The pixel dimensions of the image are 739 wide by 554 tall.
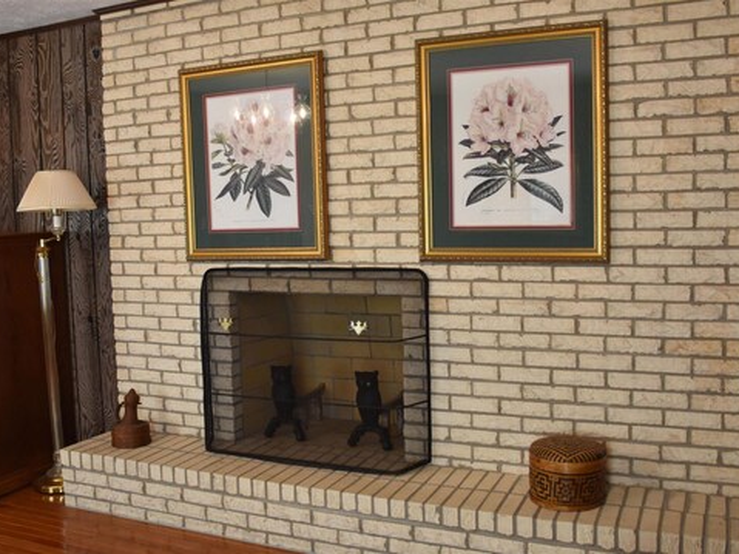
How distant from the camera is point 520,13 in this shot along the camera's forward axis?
3166 mm

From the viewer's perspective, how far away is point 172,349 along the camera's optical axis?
13.3 ft

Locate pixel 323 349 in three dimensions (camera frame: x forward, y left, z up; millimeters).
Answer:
(3869, 225, -352)

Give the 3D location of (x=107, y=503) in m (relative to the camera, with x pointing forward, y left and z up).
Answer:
(3.86, 1.27, -1.10)

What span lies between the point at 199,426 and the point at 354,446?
2.87ft

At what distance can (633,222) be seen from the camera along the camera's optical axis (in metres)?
3.06

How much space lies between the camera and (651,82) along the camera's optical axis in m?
2.99

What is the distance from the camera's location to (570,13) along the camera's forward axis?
3.09 m

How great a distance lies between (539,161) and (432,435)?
1.25 metres

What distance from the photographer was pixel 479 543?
3007 mm

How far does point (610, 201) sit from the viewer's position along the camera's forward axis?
309 cm

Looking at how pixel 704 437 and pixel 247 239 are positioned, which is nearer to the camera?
pixel 704 437

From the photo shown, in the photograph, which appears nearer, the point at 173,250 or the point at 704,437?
the point at 704,437

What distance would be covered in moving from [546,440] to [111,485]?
2.10m

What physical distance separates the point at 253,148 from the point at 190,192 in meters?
0.42

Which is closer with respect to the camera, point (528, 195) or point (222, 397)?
point (528, 195)

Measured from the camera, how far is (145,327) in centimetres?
412

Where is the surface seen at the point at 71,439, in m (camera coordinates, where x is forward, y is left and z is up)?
(4.61, 1.73, -0.94)

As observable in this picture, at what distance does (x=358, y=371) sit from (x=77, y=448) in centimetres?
148

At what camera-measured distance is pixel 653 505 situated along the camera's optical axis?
116 inches

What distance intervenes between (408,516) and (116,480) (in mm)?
1529
